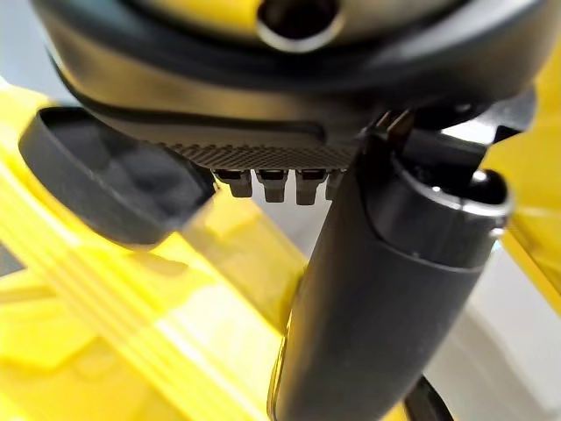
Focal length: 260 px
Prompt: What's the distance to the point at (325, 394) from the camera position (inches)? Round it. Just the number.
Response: 4

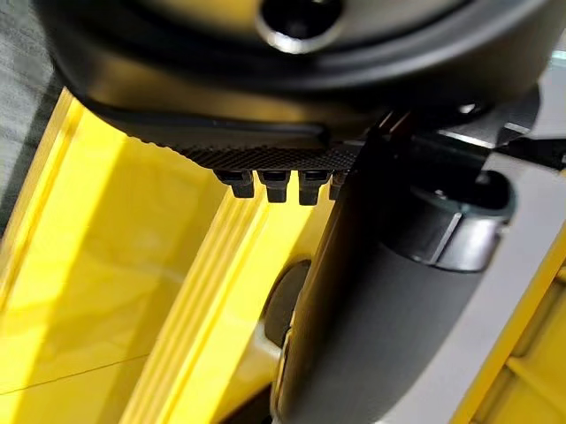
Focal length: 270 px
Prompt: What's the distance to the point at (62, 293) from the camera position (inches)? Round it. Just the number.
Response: 20

